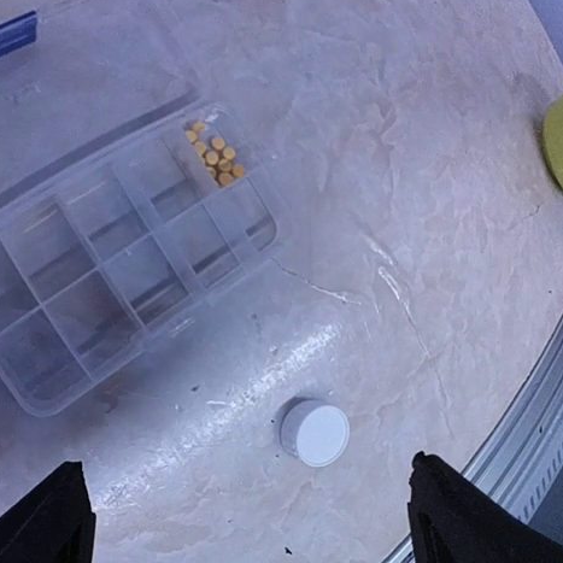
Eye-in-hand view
quick one: in the image, would the white cap near column 314, row 429 go down or up to get to the blue latch?
Answer: up
Taking the white cap near column 314, row 429 as the fixed target, in which direction, right or left, must the blue latch travel within the frame?
Answer: right
